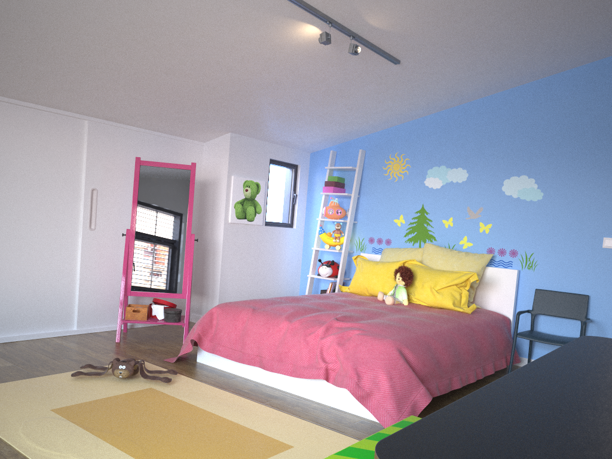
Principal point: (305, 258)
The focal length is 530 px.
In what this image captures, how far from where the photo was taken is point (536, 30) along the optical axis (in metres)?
3.52

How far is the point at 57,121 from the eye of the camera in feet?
13.3

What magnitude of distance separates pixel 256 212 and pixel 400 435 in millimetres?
4666

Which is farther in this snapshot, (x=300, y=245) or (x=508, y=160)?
(x=300, y=245)

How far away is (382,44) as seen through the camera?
11.5ft

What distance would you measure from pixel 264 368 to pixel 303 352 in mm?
316

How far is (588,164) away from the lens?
415 centimetres

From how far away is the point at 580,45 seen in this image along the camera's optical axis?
381 centimetres

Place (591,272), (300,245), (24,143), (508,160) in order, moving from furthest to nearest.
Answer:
1. (300,245)
2. (508,160)
3. (591,272)
4. (24,143)

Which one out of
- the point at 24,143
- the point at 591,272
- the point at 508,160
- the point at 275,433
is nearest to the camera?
the point at 275,433

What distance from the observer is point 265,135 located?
511cm

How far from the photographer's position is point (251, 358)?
335cm

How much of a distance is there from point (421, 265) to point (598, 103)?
1848 mm

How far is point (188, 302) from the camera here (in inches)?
170

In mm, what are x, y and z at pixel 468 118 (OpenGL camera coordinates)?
(1463, 1257, -4753)

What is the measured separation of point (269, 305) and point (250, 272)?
163 cm

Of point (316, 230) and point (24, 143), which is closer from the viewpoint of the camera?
point (24, 143)

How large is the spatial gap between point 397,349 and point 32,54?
277cm

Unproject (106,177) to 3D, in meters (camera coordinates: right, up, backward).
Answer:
(-1.66, 0.67, -4.39)

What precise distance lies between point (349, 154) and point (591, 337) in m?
4.17

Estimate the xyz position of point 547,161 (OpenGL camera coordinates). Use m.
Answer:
(1.98, 0.80, -4.34)

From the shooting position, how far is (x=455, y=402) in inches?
33.9

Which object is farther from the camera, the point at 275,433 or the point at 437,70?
the point at 437,70
